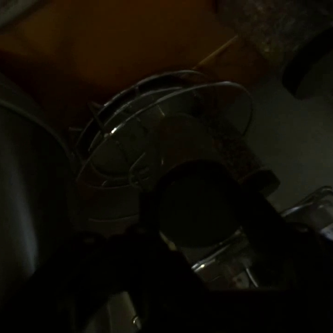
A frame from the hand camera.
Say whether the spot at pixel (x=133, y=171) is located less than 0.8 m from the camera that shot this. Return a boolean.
True
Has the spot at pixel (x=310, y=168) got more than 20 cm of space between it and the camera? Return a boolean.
True
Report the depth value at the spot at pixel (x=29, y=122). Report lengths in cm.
Estimated at 18 cm.
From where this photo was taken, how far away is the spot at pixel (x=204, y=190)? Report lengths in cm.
Somewhere near 17 cm.
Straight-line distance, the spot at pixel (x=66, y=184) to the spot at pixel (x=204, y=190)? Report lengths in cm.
8 cm
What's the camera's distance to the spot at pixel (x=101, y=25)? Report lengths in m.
0.21 m from the camera.
